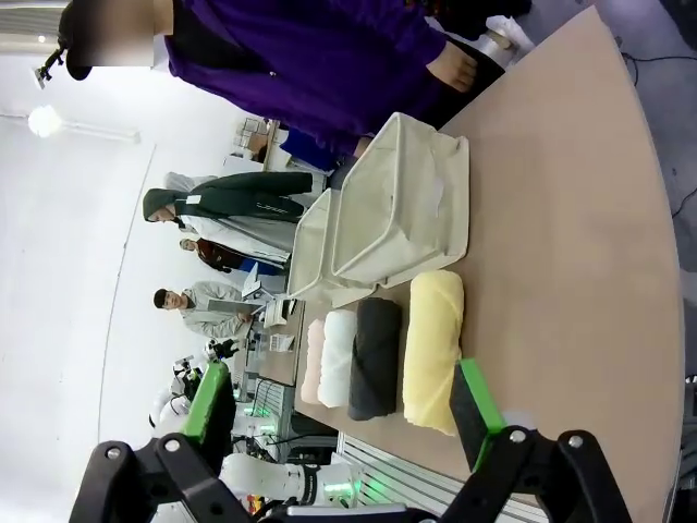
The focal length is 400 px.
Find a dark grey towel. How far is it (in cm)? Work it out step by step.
Location: (376, 343)
Endpoints: (371, 417), (378, 299)
Size in the image = sqrt((378 - 371)^2 + (417 - 299)^2) = 118 px
True size: about 20.9 cm
Distance = focal length * true size / size in the image = 400 * 20.9 / 118 = 70.8 cm
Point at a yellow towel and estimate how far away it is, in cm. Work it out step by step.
Location: (431, 354)
Endpoints: (428, 427), (439, 270)
Size in the image = sqrt((439 - 428)^2 + (427 - 270)^2) = 157 px
True size: about 21.5 cm
Distance = focal length * true size / size in the image = 400 * 21.5 / 157 = 54.8 cm
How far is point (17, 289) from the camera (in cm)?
413.6
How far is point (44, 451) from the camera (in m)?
3.643
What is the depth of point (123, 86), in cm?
446.6
